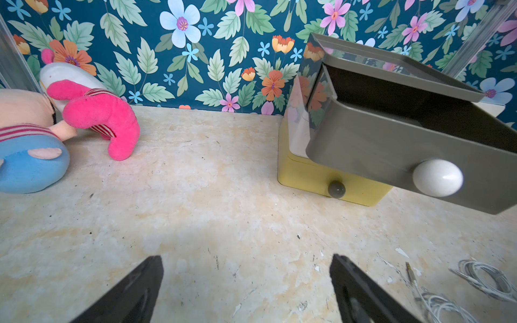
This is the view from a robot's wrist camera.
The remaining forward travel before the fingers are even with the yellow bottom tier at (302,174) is 22.2 cm.
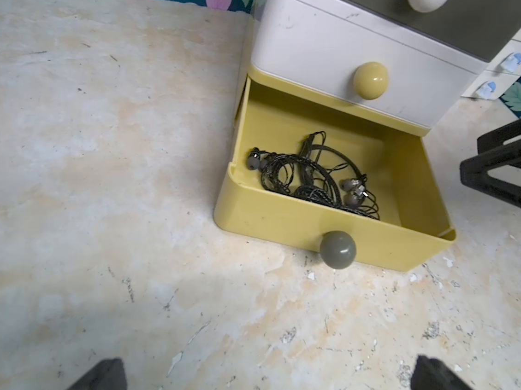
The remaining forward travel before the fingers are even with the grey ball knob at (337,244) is 13.5 cm.
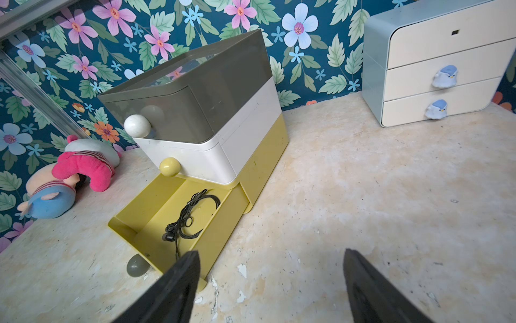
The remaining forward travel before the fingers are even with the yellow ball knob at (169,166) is 17.5 cm.
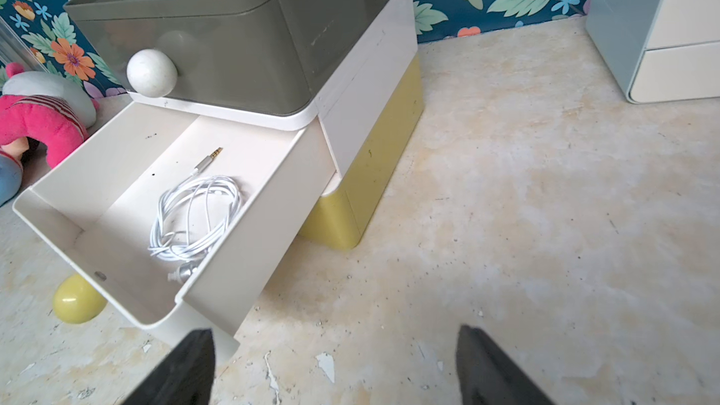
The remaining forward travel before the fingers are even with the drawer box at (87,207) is 17.5 cm.
